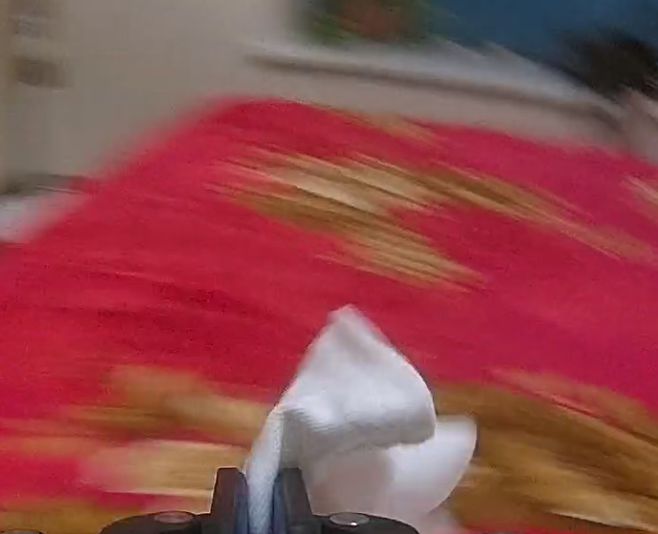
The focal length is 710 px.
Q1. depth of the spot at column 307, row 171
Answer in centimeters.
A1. 98.3 cm

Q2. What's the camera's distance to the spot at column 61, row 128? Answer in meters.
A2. 1.920 m

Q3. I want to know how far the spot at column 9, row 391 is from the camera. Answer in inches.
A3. 17.4 in

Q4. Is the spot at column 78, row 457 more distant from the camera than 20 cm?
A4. yes

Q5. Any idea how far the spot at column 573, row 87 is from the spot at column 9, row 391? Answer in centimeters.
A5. 184.0 cm

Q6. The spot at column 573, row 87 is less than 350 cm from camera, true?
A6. yes

